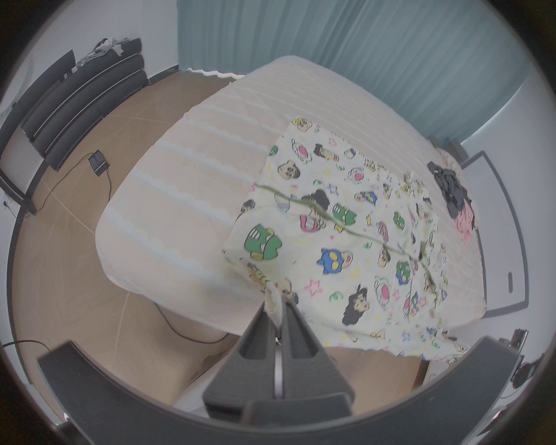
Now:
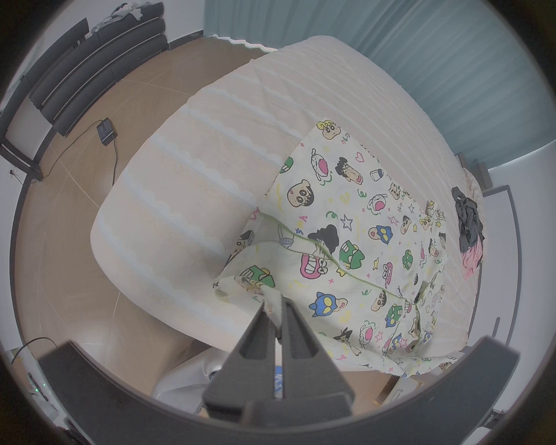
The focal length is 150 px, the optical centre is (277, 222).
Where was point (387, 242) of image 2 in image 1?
[373, 202]
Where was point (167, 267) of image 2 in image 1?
[177, 239]
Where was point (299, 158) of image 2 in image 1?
[282, 146]
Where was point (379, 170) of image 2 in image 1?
[351, 150]
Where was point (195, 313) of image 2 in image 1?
[206, 281]
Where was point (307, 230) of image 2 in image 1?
[300, 194]
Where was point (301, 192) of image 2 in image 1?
[289, 169]
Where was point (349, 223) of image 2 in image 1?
[335, 190]
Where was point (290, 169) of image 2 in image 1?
[276, 153]
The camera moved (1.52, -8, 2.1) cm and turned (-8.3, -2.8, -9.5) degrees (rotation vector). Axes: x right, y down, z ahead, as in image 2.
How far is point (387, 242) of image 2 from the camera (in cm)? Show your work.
Same point in image 1: (373, 202)
Lens distortion: too large to triangulate
Estimated depth ≈ 24.2 cm
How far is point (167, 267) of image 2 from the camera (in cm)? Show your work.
Same point in image 1: (177, 239)
Lens distortion: too large to triangulate
Estimated depth ≈ 15.5 cm
